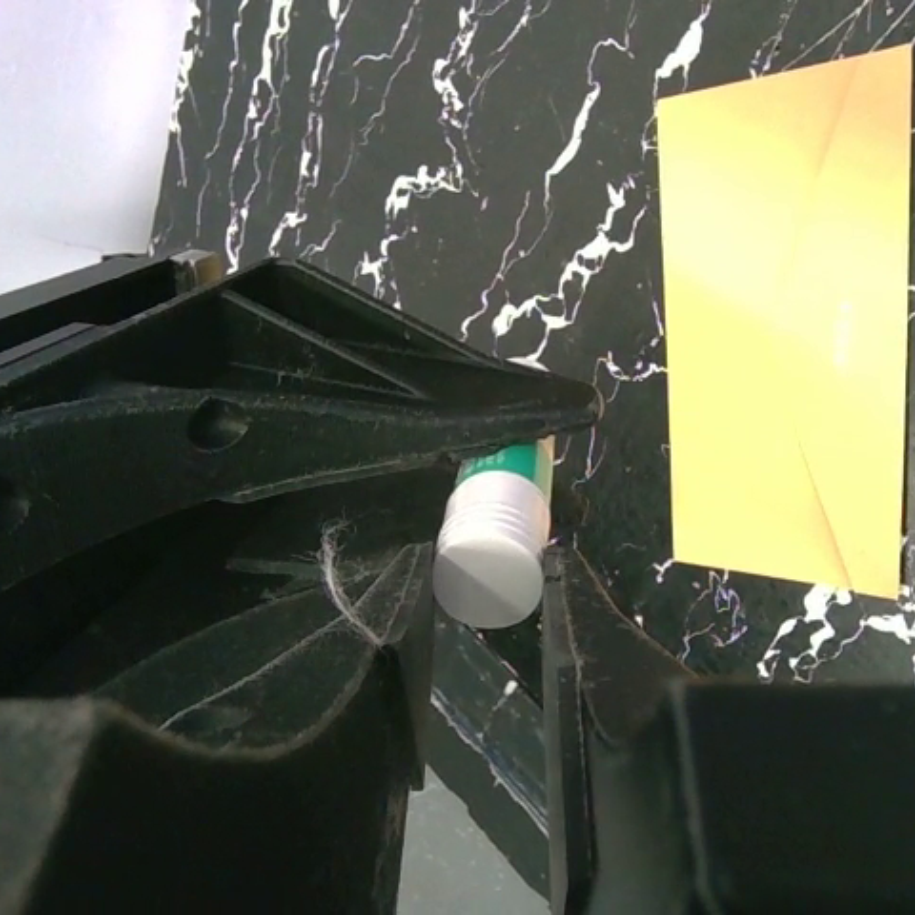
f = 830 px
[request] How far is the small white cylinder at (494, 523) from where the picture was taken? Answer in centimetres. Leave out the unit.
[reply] 14.1
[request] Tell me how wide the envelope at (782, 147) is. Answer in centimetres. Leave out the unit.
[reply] 10.7
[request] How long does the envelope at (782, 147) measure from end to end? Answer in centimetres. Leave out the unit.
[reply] 21.9
